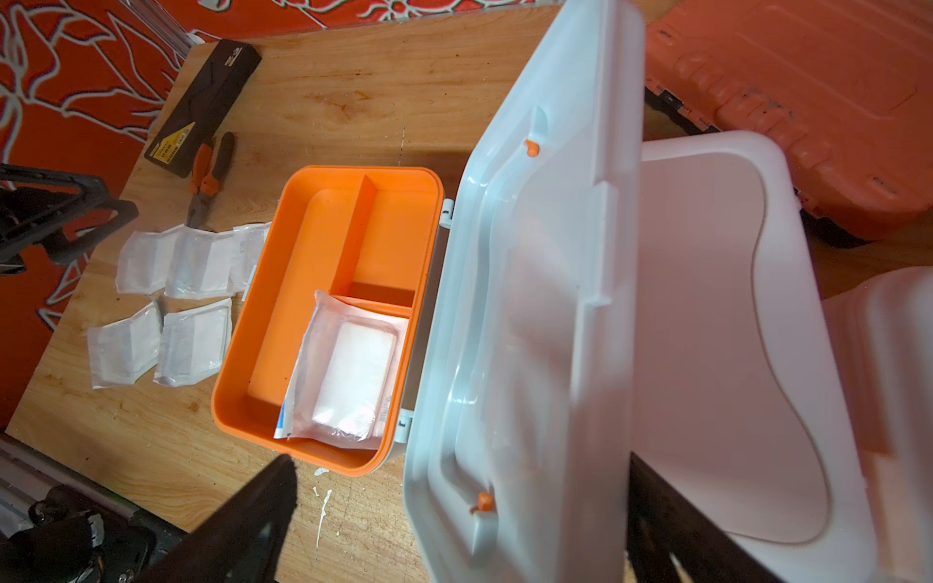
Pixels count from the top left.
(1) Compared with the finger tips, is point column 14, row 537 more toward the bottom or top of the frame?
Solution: bottom
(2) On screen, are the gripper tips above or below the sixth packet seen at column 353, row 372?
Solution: below
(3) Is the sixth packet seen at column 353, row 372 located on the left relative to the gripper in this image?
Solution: yes
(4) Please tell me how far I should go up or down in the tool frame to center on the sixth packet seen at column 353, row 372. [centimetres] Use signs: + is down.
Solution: 7.8
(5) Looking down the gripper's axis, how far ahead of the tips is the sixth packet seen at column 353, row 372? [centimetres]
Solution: 13.1
